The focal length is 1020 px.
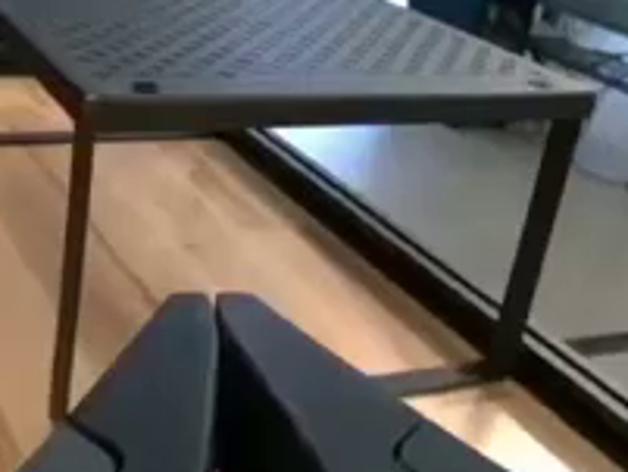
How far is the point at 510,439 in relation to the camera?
0.434 m

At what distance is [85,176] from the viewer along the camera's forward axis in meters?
0.324

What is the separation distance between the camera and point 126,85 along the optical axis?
1.058 feet

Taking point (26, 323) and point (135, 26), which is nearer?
point (135, 26)

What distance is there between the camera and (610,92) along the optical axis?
3561 mm

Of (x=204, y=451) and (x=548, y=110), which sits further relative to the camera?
(x=548, y=110)

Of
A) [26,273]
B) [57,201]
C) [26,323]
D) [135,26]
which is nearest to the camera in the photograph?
[135,26]

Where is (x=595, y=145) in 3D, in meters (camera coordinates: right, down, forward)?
(0.902, -0.305, 3.550)

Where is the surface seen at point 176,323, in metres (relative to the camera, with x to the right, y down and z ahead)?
(-0.013, 0.008, 0.096)

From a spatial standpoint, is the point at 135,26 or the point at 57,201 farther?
the point at 57,201

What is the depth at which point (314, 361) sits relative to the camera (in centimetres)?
8.9

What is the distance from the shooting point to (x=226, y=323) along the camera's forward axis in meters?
0.097

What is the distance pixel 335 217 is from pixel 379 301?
0.267 ft

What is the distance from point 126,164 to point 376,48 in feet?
0.799

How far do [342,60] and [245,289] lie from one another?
0.150 m

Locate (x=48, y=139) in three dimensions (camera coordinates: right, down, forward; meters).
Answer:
(-0.172, -0.062, 0.637)

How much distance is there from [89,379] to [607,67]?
325.6 centimetres

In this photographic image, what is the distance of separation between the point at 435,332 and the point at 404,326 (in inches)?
0.57

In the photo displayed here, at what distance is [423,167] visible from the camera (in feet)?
10.608

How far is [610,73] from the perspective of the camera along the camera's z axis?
134.39 inches

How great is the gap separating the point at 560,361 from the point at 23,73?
47.8cm

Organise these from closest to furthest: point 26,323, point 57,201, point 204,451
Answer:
point 204,451 < point 26,323 < point 57,201

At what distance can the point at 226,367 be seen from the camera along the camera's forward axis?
3.50 inches
